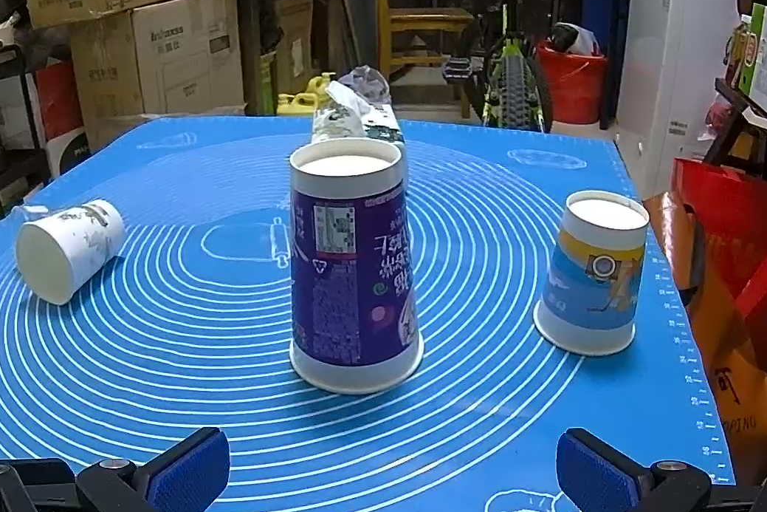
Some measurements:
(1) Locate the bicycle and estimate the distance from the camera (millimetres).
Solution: (506,31), 1158 mm
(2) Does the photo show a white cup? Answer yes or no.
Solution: Yes
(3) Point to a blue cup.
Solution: (594,271)
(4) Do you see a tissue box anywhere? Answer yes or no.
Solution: Yes
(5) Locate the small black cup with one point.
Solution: I don't see the small black cup anywhere in the frame.
